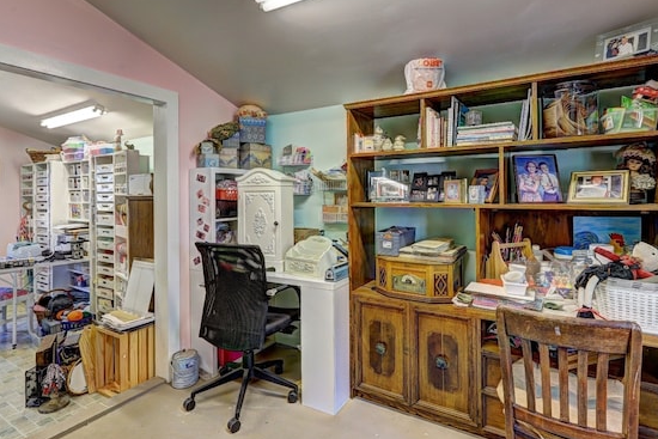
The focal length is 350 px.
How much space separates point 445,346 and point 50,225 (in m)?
5.00

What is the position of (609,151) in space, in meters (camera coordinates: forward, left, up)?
(1.91, -1.59, 0.39)

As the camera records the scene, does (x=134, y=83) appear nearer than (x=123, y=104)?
Yes

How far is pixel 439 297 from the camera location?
2.05 m

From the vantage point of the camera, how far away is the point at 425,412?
210 centimetres

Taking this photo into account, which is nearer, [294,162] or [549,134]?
[549,134]

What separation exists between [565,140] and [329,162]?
1.67 meters

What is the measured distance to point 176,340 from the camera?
271 centimetres

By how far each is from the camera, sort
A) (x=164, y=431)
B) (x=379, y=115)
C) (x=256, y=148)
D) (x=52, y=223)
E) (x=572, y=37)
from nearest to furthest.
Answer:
1. (x=572, y=37)
2. (x=164, y=431)
3. (x=379, y=115)
4. (x=256, y=148)
5. (x=52, y=223)

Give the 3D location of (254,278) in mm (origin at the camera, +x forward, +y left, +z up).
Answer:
(2124, 444, -350)

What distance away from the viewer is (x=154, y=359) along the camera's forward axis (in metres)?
2.74

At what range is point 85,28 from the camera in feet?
6.99

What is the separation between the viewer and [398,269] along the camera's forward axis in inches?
86.1

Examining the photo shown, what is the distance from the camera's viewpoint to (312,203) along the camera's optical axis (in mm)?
3025

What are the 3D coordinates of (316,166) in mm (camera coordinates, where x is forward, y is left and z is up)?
(2951, 102, 447)

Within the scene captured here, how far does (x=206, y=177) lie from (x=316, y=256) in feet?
3.55

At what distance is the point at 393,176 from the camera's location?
2328mm

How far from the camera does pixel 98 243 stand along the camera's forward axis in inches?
160

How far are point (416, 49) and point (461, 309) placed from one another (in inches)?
61.1

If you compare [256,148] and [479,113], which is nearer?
[479,113]

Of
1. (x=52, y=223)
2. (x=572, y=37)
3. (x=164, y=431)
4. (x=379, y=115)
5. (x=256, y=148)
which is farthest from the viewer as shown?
(x=52, y=223)

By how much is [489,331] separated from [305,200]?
176 centimetres

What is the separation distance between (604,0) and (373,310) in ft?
6.56
